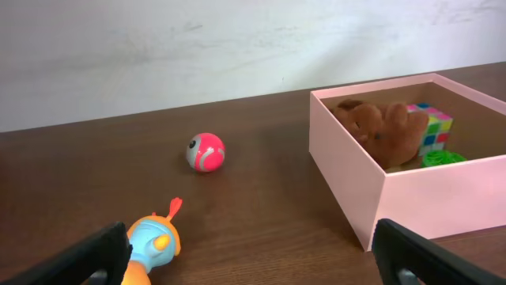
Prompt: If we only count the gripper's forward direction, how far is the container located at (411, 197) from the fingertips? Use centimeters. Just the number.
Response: 10.9

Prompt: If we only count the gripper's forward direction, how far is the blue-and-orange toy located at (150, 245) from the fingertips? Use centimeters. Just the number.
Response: 10.2

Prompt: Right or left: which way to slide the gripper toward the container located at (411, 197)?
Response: right

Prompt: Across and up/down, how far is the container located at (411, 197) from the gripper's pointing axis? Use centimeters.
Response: 13.7 right / 6.9 down

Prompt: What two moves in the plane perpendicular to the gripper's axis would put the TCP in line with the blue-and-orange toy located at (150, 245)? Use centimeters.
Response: 9.8 left / 12.0 down

